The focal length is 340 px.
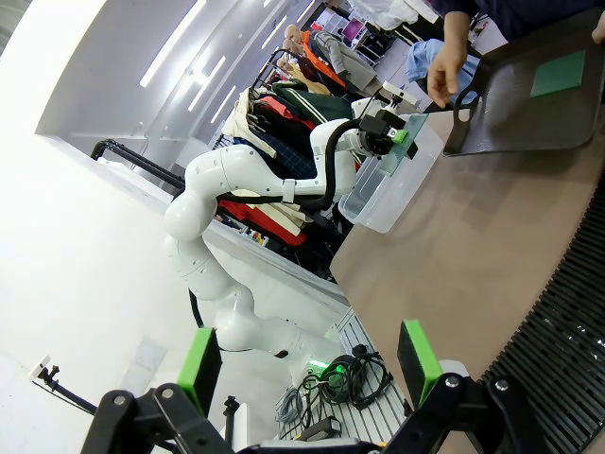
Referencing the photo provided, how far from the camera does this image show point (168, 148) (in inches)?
202.08

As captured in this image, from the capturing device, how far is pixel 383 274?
0.78 metres

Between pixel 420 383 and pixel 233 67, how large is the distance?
6.68 m

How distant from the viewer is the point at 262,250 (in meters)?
2.36

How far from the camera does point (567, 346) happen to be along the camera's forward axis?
0.28 meters

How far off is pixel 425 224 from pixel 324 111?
1326 millimetres

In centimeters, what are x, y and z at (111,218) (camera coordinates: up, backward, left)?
(9.9, -180.4, 113.7)

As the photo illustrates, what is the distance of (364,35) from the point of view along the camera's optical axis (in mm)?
6163

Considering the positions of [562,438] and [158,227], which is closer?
[562,438]

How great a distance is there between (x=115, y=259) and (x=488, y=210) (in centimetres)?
197.6

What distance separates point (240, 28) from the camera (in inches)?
186.90

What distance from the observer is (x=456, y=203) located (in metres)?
0.66

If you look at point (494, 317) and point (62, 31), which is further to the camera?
point (62, 31)

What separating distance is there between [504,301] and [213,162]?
0.60m

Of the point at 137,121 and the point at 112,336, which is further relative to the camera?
the point at 137,121

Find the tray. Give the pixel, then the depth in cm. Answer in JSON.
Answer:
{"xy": [510, 114], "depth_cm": 55.5}

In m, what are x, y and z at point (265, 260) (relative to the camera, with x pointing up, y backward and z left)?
(-0.168, -2.219, 0.248)

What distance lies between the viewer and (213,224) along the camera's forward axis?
223.8 cm
